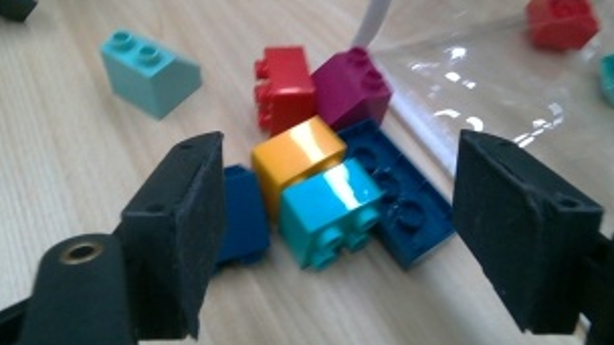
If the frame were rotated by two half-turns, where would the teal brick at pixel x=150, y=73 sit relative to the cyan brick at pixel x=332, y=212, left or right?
left
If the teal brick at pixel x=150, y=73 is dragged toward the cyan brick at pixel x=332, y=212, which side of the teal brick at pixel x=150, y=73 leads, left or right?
right
